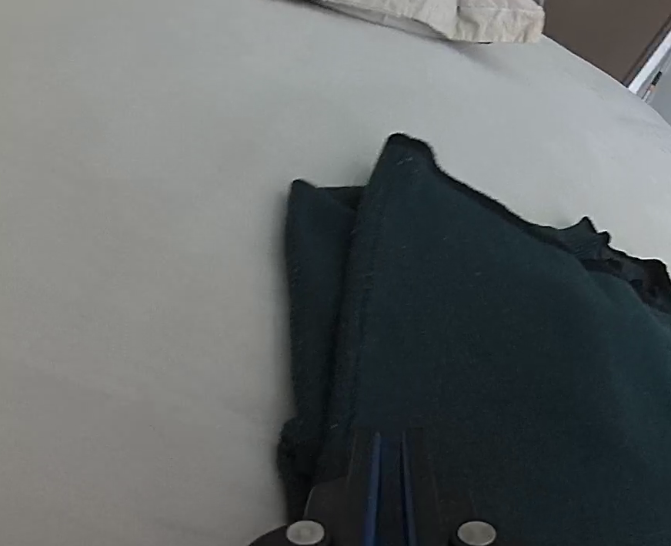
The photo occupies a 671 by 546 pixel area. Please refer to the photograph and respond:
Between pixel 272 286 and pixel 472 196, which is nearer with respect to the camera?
pixel 272 286

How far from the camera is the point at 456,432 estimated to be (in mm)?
165

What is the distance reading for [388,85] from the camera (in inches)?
16.33

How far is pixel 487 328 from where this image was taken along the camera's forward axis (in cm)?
20.5

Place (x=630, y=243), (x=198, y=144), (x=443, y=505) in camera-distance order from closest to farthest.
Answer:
(x=443, y=505), (x=198, y=144), (x=630, y=243)

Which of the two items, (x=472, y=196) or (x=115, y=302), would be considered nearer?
(x=115, y=302)

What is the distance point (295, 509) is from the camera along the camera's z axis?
0.141m

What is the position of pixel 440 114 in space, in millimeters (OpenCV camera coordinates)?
(92, -146, 407)

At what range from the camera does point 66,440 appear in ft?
0.427

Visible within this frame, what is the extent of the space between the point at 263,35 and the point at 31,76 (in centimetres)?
22.1

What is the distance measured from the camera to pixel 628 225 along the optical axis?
41.8 cm

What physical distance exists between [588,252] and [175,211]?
0.275 m

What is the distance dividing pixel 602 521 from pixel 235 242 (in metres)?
0.205

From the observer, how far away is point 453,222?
0.249m

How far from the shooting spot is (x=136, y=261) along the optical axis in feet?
0.620

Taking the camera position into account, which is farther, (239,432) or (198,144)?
(198,144)

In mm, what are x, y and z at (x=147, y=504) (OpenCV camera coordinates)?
(-61, 70, 126)

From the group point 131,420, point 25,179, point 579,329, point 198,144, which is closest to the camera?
point 131,420

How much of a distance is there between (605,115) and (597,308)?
2.197 feet

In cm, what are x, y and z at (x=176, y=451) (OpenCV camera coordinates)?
(-5.4, 5.7, 14.2)

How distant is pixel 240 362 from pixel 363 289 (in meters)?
0.059

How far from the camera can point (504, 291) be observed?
225mm

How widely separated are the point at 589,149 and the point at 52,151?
1.897 ft
